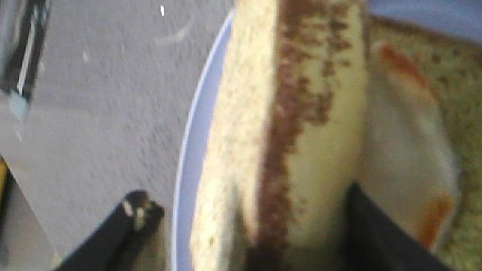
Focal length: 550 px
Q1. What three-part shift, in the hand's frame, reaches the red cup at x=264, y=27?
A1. The camera can't see the red cup from here.

